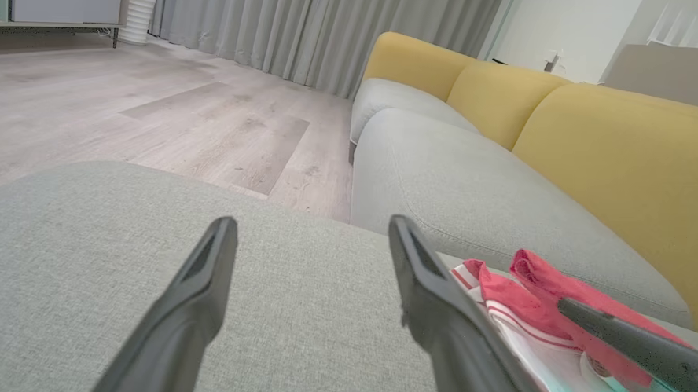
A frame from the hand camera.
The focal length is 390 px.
camera to the yellow-backed sofa at x=631, y=158 distance pls
Answer:
102.8 centimeters.
camera to the spot at x=587, y=255 distance pls
Answer:
68.5 centimeters.
camera to the spot at x=603, y=174 distance pls
Answer:
110.2 centimeters.
camera to the spot at x=506, y=312 distance pls
Answer:
29.5 centimeters.
